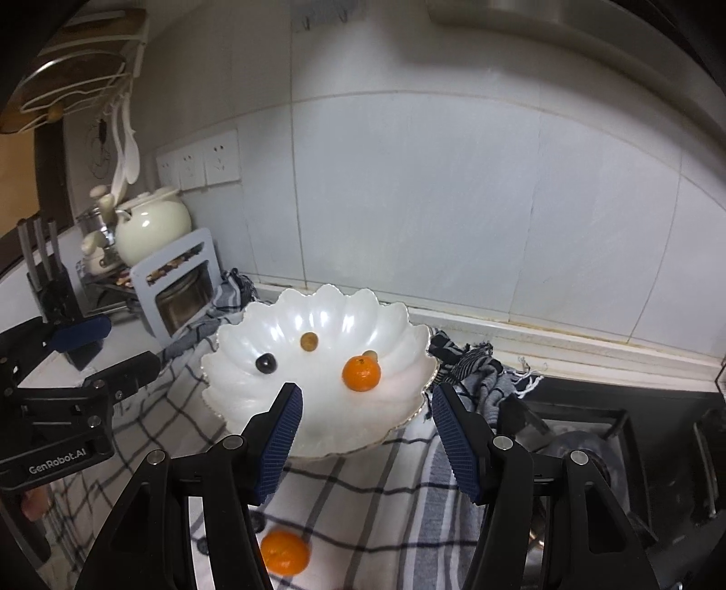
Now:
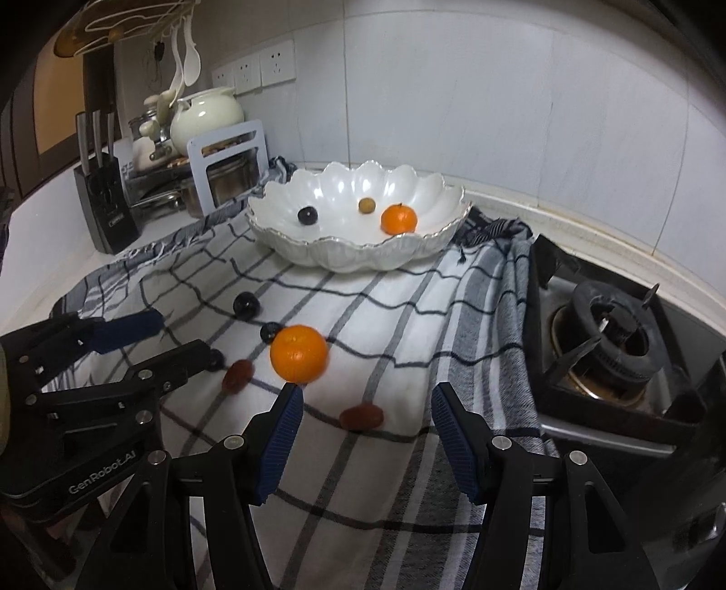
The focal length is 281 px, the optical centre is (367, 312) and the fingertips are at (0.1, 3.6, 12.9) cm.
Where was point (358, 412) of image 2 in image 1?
out of view
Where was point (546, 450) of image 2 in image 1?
out of view
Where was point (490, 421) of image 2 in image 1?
out of view
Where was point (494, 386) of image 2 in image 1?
[454, 577]
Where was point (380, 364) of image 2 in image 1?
[355, 558]
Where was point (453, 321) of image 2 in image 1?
[420, 508]
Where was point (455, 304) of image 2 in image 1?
[421, 488]
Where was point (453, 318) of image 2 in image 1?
[419, 505]
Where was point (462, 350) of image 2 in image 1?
[427, 536]
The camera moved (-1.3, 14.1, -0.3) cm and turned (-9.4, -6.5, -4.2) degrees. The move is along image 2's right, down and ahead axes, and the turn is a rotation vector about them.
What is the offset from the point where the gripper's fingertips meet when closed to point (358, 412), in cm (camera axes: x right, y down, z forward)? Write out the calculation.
Same point in image 1: out of view, so can't triangulate
Depth by eye: about 17.9 cm
Right of the camera: about -0.6 cm
Down from the camera: about 6.7 cm
Offset = (right, down, depth) - fingertips = (-0.6, 6.7, 17.9) - (0.1, 3.6, 12.9) = (-0.7, 3.1, 5.0) cm
If I closed now, would that point be between the fingertips? no
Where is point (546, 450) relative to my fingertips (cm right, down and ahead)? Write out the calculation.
Same point in image 1: out of view, so can't triangulate
Depth by eye: about 12.7 cm
Right of the camera: about 10.7 cm
Down from the camera: about 8.3 cm
Offset = (right, down, depth) - fingertips = (10.7, 8.3, 12.7) - (0.1, 3.6, 12.9) = (10.6, 4.7, -0.2) cm
If I closed now, would that point be between the fingertips? no
